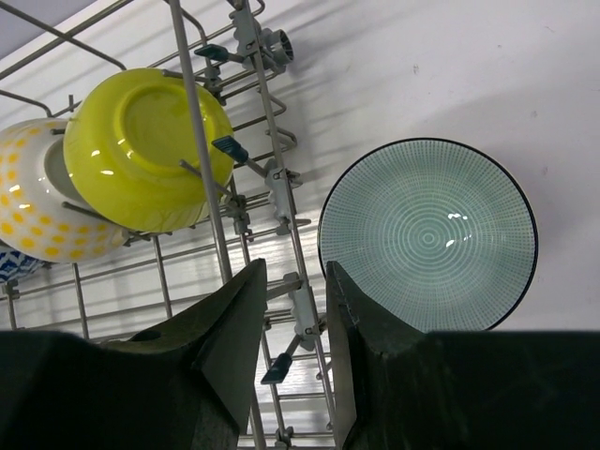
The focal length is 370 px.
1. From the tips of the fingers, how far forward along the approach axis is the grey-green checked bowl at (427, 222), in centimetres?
6.4 centimetres.
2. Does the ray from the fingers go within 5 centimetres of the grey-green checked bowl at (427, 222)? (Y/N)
N.
